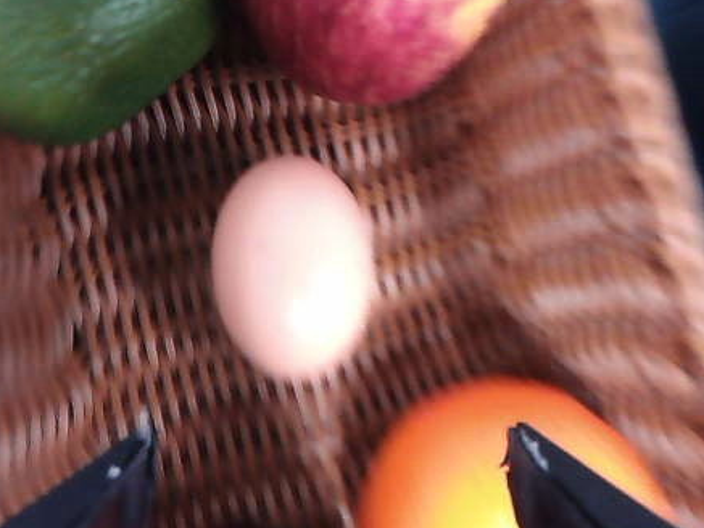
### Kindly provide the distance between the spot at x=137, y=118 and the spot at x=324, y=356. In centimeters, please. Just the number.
9.5

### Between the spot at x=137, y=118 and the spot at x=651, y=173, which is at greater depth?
spot at x=137, y=118

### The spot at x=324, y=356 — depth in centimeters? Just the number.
18.7

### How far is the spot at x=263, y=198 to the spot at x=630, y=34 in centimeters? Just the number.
10.2

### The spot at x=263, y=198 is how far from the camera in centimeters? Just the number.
18.9

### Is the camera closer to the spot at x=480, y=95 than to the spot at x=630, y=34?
No.

